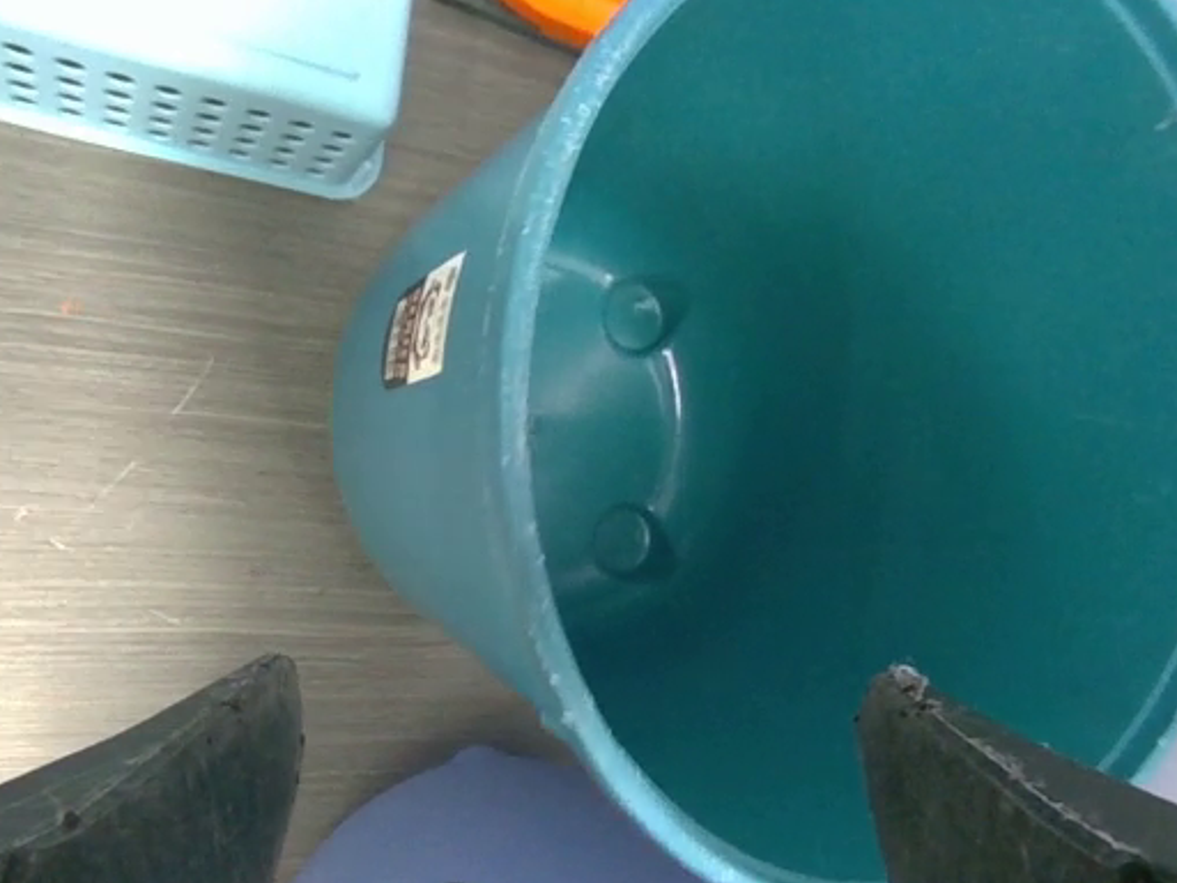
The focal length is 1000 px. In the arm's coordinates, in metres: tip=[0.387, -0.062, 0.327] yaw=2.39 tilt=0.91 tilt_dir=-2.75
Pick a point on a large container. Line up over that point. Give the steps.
Large container: at (801, 417)
Spot straight below the gripper: (241, 551)
Error right in the image ≈ 0.228 m
Error up in the image ≈ 0.059 m
Image right, in the arm's axes = (cos(yaw), sin(yaw)) = (cos(2.39), sin(2.39)) = (-0.731, 0.683)
Image up, in the arm's axes = (-sin(yaw), cos(yaw)) = (-0.683, -0.731)
Move = error right × image right + error up × image up = 0.228 × (-0.731, 0.683) + 0.059 × (-0.683, -0.731) = (-0.207, 0.113) m
Target = tip + move = (0.387, -0.062) + (-0.207, 0.113) = (0.180, 0.051) m
Length of the move = √((-0.207)² + 0.113²) = 0.236 m
Lined up before the move (within 0.02 m)? 0.236 ≥ 0.02, so no
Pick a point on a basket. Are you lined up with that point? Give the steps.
Basket: at (233, 83)
Spot straight below the gripper: (241, 551)
Error right in the image ≈ -0.012 m
Error up in the image ≈ 0.161 m
Image right, in the arm's axes = (cos(yaw), sin(yaw)) = (cos(2.39), sin(2.39)) = (-0.731, 0.683)
Image up, in the arm's axes = (-sin(yaw), cos(yaw)) = (-0.683, -0.731)
Move = error right × image right + error up × image up = -0.012 × (-0.731, 0.683) + 0.161 × (-0.683, -0.731) = (-0.101, -0.126) m
Target = tip + move = (0.387, -0.062) + (-0.101, -0.126) = (0.286, -0.188) m
Length of the move = √((-0.101)² + (-0.126)²) = 0.161 m
Lined up (within 0.02 m)? 0.161 ≥ 0.02, so no
